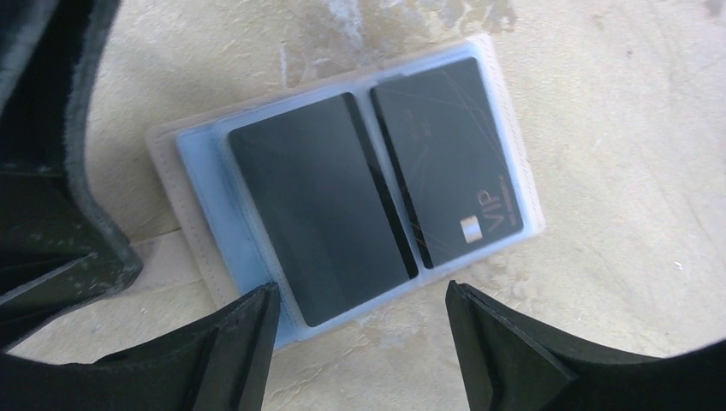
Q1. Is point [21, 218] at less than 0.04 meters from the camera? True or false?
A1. false

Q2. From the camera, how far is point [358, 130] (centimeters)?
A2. That's 16.5 centimeters.

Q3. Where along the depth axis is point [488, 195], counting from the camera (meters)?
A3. It's about 0.186 meters away.

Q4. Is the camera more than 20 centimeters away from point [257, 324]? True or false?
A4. false

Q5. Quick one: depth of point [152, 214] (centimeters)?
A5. It's 14.5 centimeters away.

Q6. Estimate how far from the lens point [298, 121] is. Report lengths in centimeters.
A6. 15.7 centimeters, roughly.

